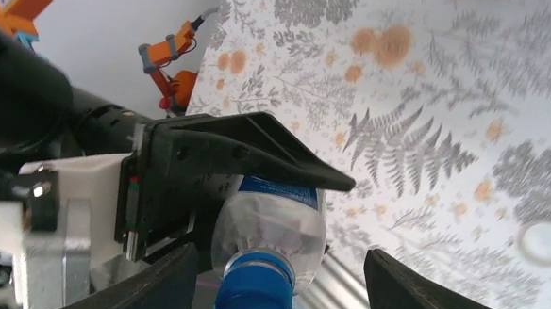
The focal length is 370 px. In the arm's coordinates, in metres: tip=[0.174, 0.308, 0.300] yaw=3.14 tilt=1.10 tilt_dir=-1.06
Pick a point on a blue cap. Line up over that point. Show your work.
Blue cap: pixel (254, 305)
Going straight down, the gripper lands at: (280, 254)
Offset right in the image ~ 0.001 m
Offset up in the image ~ -0.018 m
Image right, in the arm's axes = (cos(yaw), sin(yaw)) = (cos(3.14), sin(3.14)) = (-1.000, 0.002)
Image up, in the arm's axes = (-sin(yaw), cos(yaw)) = (-0.002, -1.000)
Move = offset right * image right + offset up * image up = 0.001 * (-1.000, 0.002) + (-0.018) * (-0.002, -1.000) = (-0.001, 0.018) m
Target = tip + move = (0.174, 0.308) + (-0.001, 0.018) = (0.173, 0.326) m
Length of the move = sqrt((-0.001)**2 + 0.018**2) = 0.018 m
Lined up before the move (within 0.02 m)? 0.018 < 0.02, so yes
